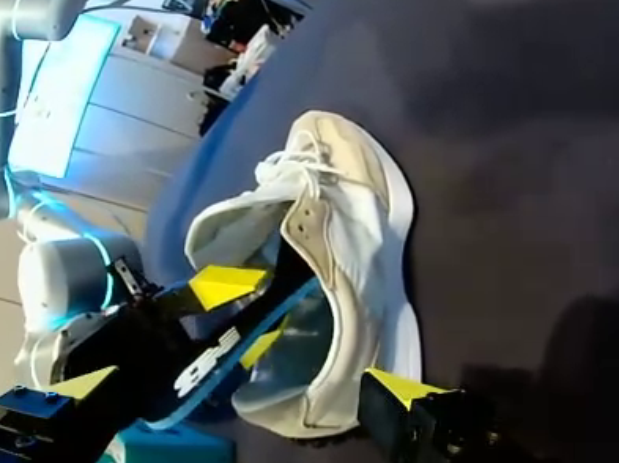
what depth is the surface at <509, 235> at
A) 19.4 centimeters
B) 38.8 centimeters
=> A)
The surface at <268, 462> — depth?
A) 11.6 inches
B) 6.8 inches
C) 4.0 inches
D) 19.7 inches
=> A)
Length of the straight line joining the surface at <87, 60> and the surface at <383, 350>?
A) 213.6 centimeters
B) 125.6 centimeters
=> A)
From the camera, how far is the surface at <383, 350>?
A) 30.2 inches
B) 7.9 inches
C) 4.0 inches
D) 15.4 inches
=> B)
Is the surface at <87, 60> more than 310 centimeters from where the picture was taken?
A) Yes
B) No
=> B)
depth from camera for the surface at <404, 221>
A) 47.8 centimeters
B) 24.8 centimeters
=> B)
